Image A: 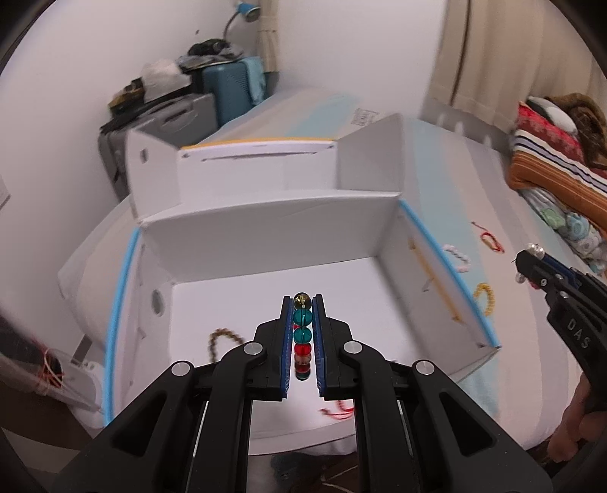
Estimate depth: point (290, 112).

85.4 cm

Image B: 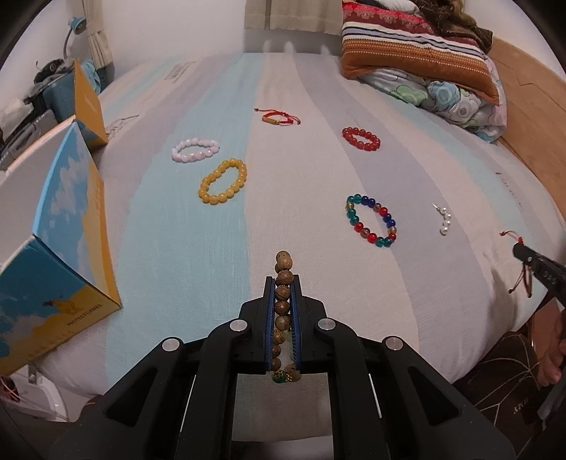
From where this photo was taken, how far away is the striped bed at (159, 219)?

21.6 cm

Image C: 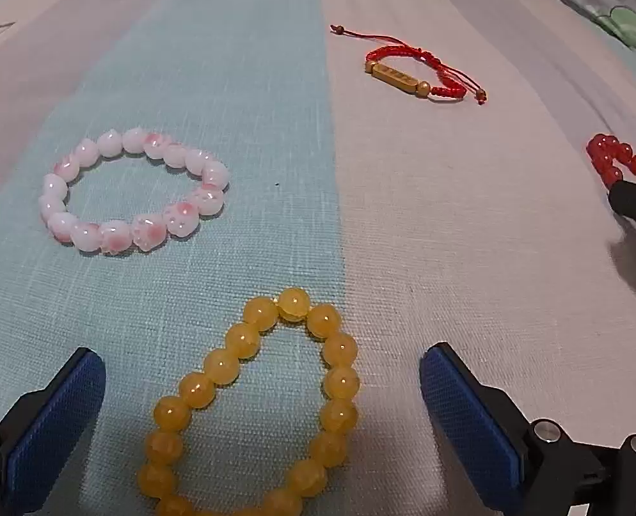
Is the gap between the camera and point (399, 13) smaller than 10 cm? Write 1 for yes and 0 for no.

0

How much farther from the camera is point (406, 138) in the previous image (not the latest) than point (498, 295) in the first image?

6.1 cm

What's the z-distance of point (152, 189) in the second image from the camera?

24.4 cm

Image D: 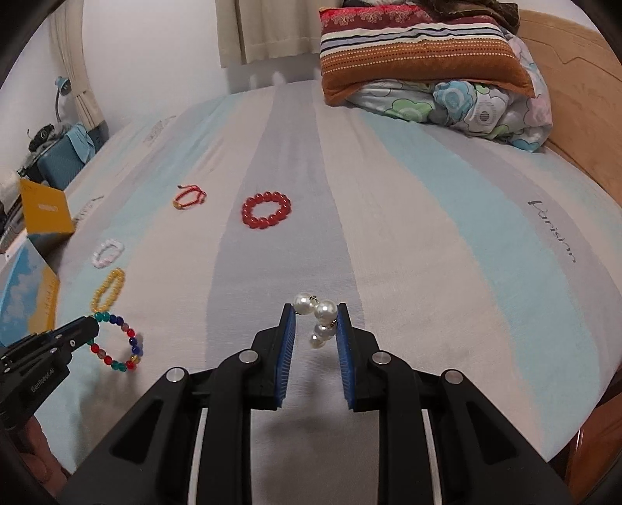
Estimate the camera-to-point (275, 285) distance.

23.4 cm

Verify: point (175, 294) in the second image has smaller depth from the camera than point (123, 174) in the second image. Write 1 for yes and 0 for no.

1

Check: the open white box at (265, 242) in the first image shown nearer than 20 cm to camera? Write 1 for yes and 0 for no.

0

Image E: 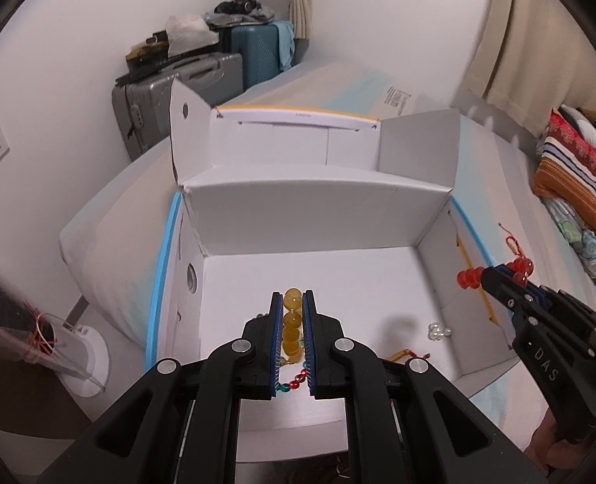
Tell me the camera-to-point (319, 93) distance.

74.2 cm

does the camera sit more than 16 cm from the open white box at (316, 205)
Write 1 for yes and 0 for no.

1

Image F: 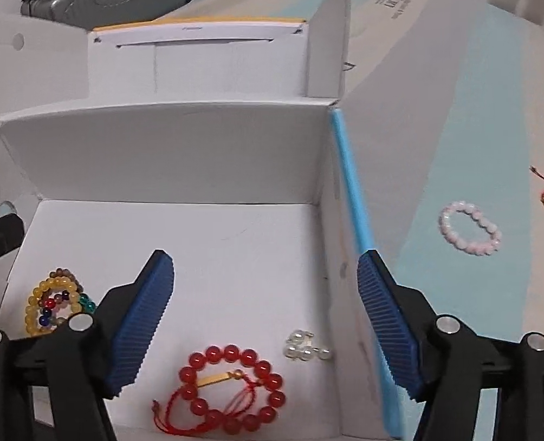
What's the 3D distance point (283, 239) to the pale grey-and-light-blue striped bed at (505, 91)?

54.8 cm

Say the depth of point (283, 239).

30.9 cm

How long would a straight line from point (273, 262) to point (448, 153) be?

27.4 cm

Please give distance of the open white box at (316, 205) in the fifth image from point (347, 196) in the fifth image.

3.6 cm

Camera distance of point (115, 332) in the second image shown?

14.1 cm

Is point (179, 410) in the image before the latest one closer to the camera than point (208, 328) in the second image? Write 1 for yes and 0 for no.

1

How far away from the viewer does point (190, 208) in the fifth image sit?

23.4 cm

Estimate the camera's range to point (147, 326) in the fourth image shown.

20.3 cm

